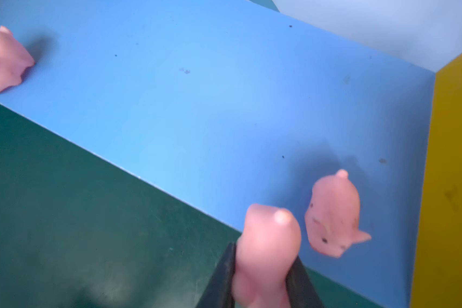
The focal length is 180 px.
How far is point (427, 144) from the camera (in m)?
0.157
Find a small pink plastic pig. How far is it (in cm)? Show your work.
Position in the image: (333, 210)
Opposite edges: (306, 223), (359, 207)
Size in pixels = √((359 − 306)² + (223 − 207)²) = 55 px
True size ≈ 3.5 cm
Depth = focal length × true size ÷ size in pixels = 180 × 3.5 ÷ 55 = 11.5 cm
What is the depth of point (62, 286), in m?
0.231
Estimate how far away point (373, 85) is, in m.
0.173
